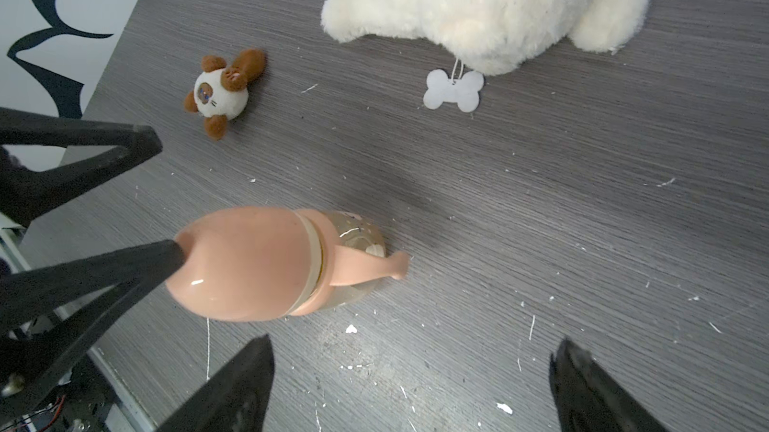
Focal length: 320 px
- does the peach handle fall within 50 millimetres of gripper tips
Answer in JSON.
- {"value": false}
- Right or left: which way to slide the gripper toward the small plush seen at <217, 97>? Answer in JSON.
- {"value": "left"}
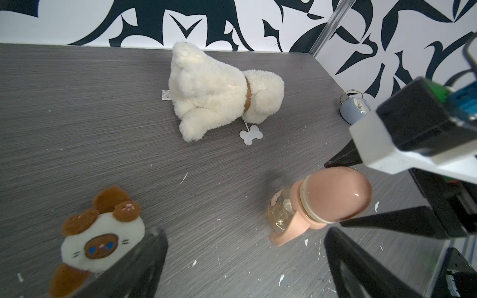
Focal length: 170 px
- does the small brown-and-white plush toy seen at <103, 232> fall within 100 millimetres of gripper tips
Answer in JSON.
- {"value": false}
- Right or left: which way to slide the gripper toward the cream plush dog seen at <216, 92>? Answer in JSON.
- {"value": "left"}
